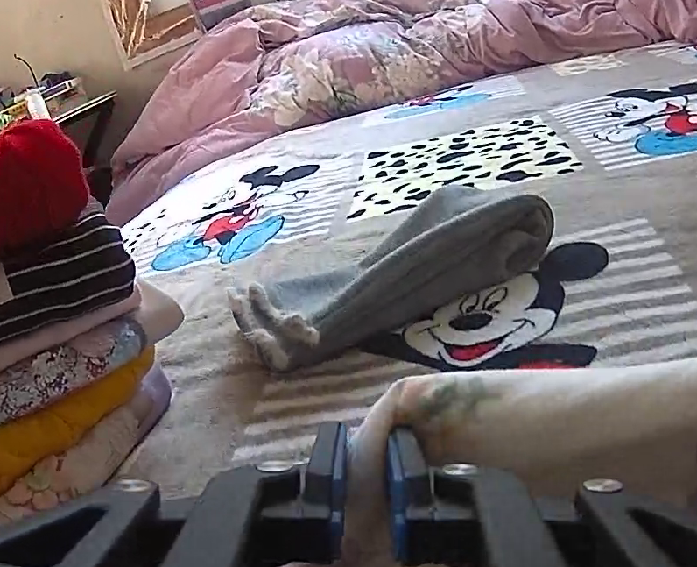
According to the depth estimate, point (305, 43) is 1.399 metres from the camera.
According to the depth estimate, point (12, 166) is 0.312 metres from the camera.
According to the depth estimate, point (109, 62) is 1.743 metres from the camera.
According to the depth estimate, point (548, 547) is 0.076 metres from the camera.
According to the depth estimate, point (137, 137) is 1.565 metres from the camera.
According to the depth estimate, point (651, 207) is 0.507 metres from the camera.
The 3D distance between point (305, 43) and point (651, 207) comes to 1.071 metres.
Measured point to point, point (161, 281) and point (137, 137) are 0.976 metres apart.
